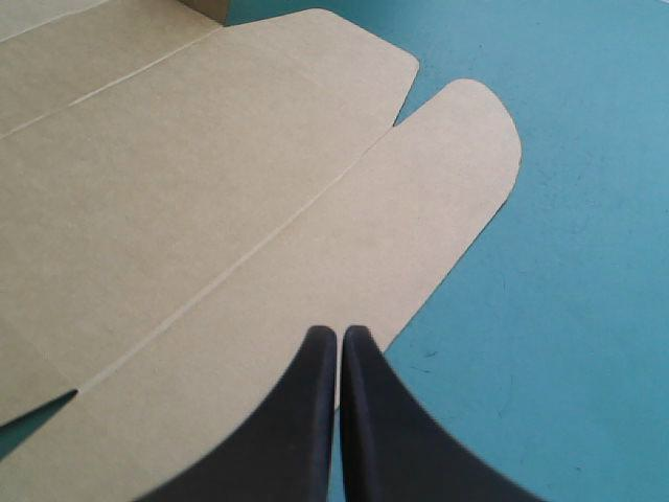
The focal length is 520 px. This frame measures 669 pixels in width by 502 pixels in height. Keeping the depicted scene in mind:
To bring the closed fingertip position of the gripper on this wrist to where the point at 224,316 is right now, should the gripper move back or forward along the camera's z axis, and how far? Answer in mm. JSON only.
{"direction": "forward", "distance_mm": 160}

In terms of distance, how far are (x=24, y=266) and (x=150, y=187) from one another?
8.2 centimetres

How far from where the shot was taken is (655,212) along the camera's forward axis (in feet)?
1.26

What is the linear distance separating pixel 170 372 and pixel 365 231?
144 mm

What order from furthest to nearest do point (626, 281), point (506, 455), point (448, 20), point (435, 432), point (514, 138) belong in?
point (448, 20) > point (514, 138) > point (626, 281) > point (506, 455) > point (435, 432)

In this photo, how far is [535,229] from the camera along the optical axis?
356 mm

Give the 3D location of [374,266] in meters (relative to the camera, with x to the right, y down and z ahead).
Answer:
(0.026, 0.024, 0.318)

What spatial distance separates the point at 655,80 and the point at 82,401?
0.54 meters

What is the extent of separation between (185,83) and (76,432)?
0.25 meters

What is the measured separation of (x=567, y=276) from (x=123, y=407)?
0.887 ft

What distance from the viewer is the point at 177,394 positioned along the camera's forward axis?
25.4 centimetres

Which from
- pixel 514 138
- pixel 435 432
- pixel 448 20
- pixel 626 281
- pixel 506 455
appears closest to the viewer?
pixel 435 432

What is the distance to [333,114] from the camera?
39.8cm

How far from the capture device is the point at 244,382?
263 millimetres

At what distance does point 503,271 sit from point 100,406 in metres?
0.24

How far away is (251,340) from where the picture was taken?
277 mm

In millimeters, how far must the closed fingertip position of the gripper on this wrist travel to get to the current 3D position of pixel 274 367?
156

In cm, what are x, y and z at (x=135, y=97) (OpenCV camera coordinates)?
(-14.2, -9.3, 37.4)

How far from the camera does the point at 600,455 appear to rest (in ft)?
0.87

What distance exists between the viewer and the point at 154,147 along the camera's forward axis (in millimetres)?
348

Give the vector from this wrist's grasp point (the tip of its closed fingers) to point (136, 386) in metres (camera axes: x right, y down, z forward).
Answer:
(-0.097, 0.046, 0.131)

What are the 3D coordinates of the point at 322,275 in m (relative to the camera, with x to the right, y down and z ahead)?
(-0.006, 0.029, 0.308)

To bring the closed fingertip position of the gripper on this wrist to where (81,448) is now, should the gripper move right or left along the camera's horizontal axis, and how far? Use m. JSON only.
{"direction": "left", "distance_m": 0.114}

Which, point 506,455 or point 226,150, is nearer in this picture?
point 506,455

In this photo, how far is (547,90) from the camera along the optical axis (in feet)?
1.51

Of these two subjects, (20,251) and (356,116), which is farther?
(356,116)

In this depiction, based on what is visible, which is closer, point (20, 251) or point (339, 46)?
point (20, 251)
